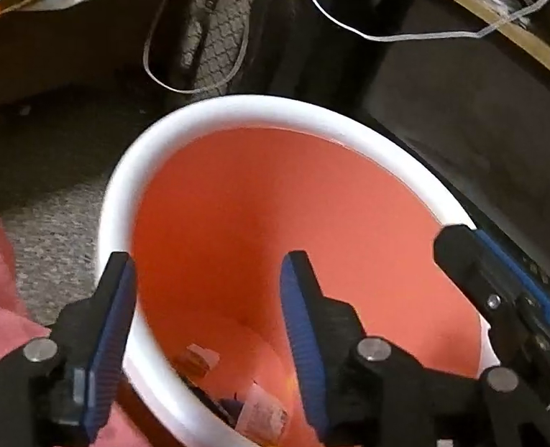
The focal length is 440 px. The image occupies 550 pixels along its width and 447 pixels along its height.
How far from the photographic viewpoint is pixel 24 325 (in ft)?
0.54

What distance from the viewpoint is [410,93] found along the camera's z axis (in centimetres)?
94.6

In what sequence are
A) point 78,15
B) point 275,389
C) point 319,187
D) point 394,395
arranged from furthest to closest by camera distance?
point 78,15
point 275,389
point 319,187
point 394,395

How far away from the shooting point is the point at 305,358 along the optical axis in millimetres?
91

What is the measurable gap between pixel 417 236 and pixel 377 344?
282mm

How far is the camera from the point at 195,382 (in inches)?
17.58

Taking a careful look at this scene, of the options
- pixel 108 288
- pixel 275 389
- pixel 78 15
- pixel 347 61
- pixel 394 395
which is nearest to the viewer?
pixel 394 395

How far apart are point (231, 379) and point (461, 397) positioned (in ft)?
1.37

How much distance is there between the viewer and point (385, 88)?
0.97 metres

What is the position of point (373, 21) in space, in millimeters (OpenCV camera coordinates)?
(221, -415, 853)

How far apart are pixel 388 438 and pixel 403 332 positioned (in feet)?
0.99

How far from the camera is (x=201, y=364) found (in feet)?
1.50

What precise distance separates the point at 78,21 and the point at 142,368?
2.035 feet

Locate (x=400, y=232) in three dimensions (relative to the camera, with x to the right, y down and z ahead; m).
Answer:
(0.105, 0.009, 0.358)

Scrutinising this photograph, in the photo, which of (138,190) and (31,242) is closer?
(138,190)

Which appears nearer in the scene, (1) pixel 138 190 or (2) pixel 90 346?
(2) pixel 90 346

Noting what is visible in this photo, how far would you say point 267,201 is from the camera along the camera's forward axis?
14.35 inches

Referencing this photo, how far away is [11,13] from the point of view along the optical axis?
488 mm

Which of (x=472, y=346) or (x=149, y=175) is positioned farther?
(x=472, y=346)

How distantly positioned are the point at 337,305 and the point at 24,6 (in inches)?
24.51

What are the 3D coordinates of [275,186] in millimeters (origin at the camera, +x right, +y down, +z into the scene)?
(1, -30, 355)

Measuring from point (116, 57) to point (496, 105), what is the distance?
0.78 m

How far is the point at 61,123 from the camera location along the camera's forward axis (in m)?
0.88
